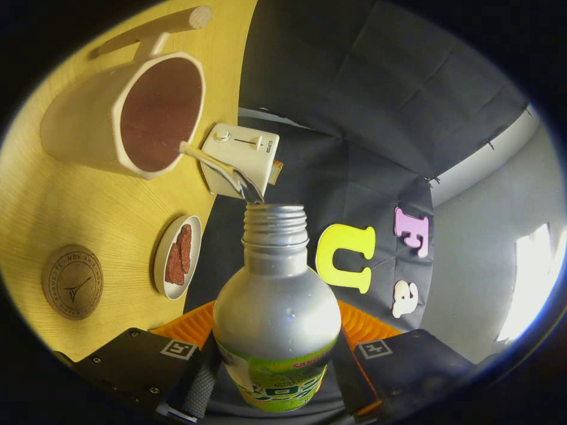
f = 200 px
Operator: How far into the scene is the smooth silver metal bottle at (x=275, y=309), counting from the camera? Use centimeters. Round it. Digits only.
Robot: 7
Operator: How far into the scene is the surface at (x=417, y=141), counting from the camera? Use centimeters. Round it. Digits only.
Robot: 94
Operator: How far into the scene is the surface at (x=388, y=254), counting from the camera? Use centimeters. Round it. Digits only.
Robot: 88
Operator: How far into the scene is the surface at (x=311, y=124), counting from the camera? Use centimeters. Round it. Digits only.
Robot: 95
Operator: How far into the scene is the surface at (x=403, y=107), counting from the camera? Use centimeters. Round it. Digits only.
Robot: 75
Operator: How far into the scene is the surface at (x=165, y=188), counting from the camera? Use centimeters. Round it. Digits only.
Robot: 31
